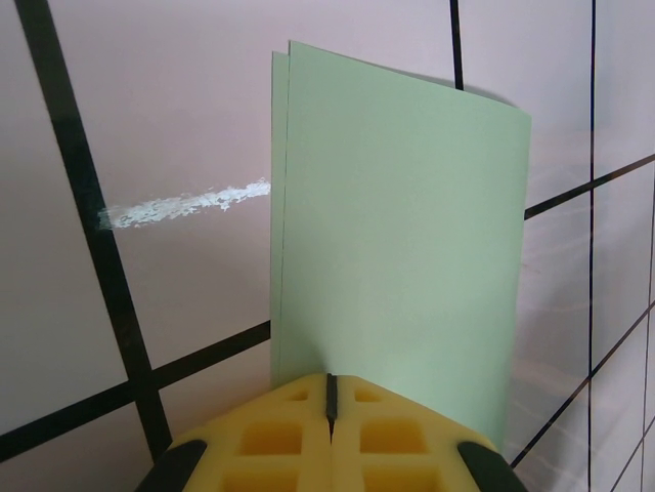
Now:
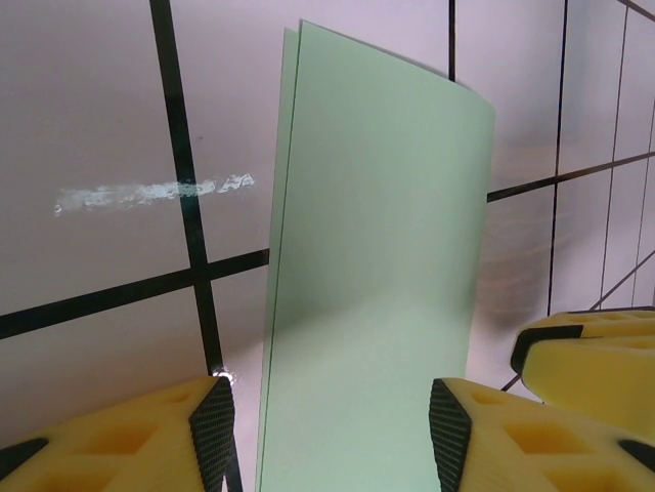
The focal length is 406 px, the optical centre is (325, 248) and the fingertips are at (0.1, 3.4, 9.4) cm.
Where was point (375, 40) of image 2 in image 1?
[376, 58]
